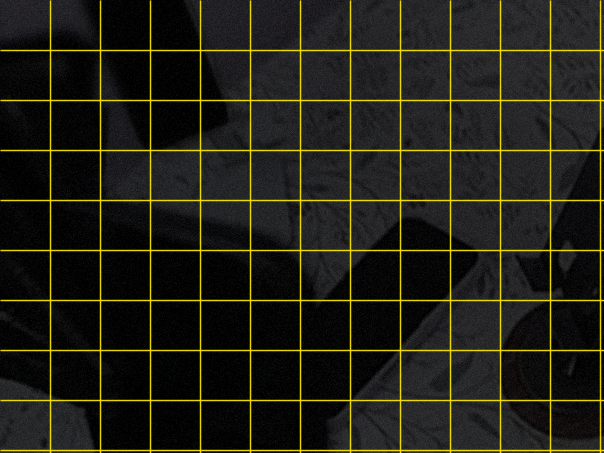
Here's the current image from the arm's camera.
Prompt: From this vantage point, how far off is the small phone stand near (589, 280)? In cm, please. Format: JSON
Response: {"estimate_cm": 34.5}

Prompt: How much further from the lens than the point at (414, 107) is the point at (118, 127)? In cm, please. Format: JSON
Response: {"estimate_cm": 13.5}

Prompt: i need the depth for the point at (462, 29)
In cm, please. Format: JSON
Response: {"estimate_cm": 65.7}

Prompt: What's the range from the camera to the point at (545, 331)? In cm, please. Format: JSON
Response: {"estimate_cm": 42.0}

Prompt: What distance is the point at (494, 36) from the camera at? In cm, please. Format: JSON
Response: {"estimate_cm": 63.5}

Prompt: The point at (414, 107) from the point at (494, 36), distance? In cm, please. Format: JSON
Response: {"estimate_cm": 10.7}

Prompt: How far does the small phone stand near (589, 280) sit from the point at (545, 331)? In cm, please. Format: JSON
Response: {"estimate_cm": 8.3}

